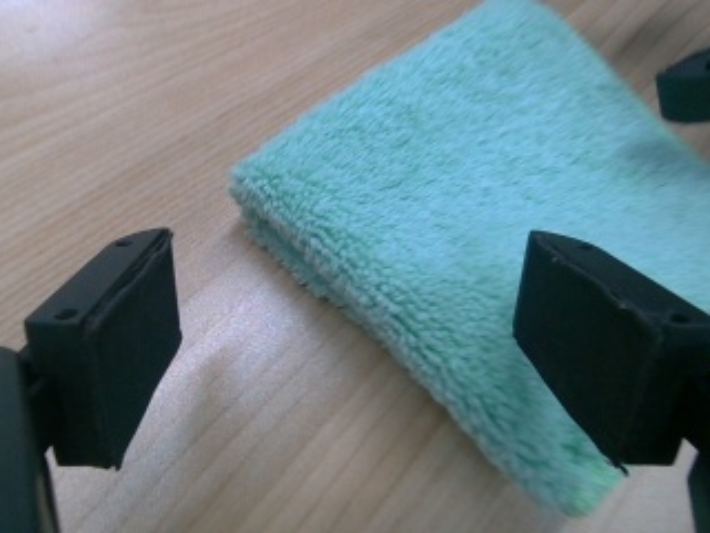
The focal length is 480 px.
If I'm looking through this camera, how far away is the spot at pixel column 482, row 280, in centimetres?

Looks like 12 cm.

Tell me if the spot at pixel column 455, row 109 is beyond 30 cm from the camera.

No.

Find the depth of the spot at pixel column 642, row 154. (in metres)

About 0.16 m from the camera.

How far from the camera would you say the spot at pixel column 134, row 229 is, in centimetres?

It's 14 cm away.

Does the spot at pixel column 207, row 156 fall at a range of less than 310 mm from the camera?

Yes.

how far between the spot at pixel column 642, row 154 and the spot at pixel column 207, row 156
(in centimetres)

About 14 cm apart.

